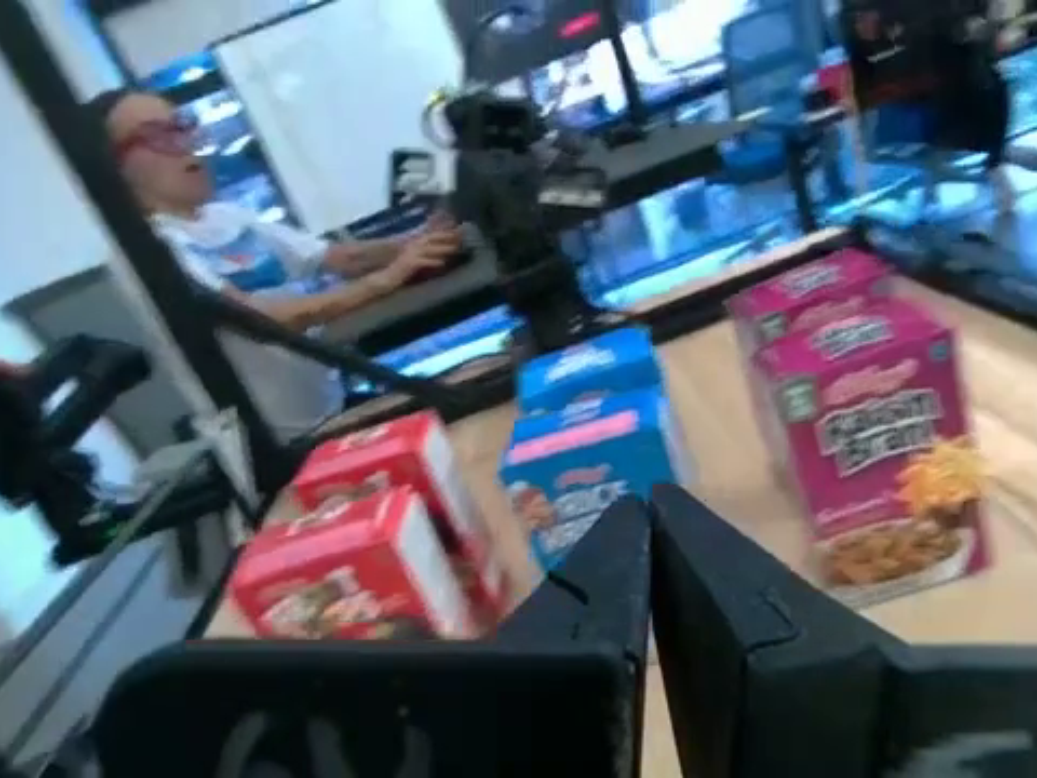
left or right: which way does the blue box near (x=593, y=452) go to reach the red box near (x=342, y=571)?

left

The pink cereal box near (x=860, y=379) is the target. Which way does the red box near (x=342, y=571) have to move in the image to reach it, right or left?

right

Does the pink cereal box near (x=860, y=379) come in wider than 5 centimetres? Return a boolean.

True

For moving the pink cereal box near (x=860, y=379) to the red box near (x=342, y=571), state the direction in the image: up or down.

down

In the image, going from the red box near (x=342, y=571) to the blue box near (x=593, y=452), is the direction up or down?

up

